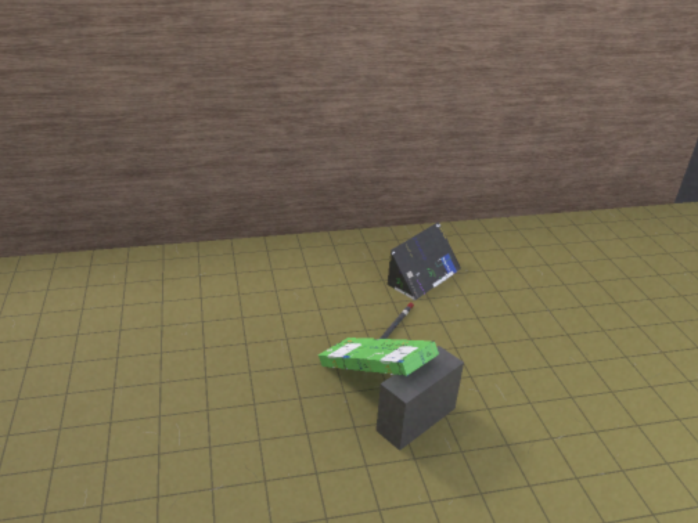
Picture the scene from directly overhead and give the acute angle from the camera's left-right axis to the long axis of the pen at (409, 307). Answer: about 60°
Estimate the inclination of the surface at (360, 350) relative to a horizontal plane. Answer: about 32°
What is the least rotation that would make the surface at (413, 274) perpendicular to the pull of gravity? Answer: about 50°
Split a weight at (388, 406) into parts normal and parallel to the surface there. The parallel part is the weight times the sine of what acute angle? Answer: about 90°
